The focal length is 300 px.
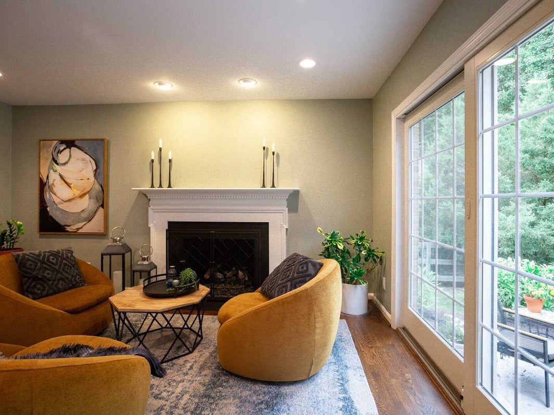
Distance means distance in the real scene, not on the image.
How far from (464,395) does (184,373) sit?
1676mm

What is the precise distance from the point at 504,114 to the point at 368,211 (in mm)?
2212

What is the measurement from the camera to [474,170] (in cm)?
149

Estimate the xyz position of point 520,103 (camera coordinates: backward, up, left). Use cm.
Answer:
(-121, 43, -102)

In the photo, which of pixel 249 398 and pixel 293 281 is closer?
pixel 249 398

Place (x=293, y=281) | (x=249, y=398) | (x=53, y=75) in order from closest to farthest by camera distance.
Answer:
(x=249, y=398)
(x=293, y=281)
(x=53, y=75)

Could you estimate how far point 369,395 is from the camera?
5.74 ft

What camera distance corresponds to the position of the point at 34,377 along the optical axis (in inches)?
36.5

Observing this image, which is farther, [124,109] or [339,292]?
[124,109]

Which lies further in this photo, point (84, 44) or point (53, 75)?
point (53, 75)

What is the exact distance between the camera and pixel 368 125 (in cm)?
345

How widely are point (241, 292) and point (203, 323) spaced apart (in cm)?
71

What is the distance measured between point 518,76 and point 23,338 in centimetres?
331

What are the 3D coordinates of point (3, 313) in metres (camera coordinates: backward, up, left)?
(-2.10, -0.75, 1.91)

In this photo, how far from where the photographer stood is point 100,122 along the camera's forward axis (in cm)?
369

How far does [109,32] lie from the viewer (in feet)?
7.01

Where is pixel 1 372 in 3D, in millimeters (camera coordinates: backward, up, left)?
(-905, -499, 829)

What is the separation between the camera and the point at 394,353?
2263mm

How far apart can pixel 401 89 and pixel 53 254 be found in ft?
11.1

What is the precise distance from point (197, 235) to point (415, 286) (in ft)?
7.83

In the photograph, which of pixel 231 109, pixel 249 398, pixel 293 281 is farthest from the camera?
pixel 231 109

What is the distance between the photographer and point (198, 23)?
2003 millimetres

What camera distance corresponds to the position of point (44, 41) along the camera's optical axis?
89.1 inches
